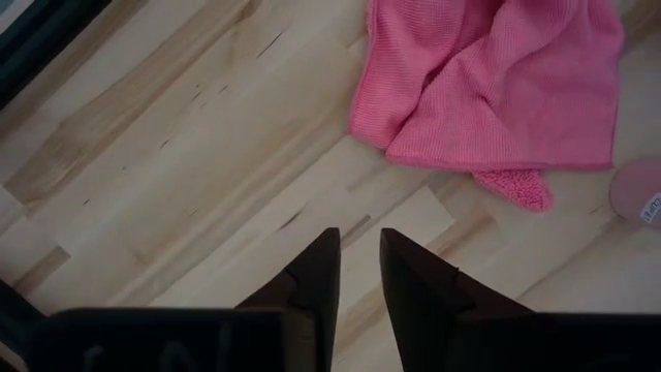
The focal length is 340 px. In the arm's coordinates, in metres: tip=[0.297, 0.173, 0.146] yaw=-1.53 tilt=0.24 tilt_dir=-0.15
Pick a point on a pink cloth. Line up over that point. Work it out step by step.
Pink cloth: at (485, 101)
Going straight down, the gripper lands at: (337, 190)
Error right in the picture ≈ 0.105 m
Error up in the picture ≈ 0.066 m
Picture right, in the arm's axes = (cos(yaw), sin(yaw)) = (cos(-1.53), sin(-1.53)) = (0.041, -0.999)
Picture up, in the arm's axes = (-sin(yaw), cos(yaw)) = (0.999, 0.041)
Move = error right × picture right + error up × picture up = 0.105 × (0.041, -0.999) + 0.066 × (0.999, 0.041) = (0.070, -0.102) m
Target = tip + move = (0.297, 0.173) + (0.070, -0.102) = (0.367, 0.071) m
Distance to move = √(0.070² + (-0.102)²) = 0.124 m
Already lined up (within 0.02 m)? 0.124 ≥ 0.02, so no
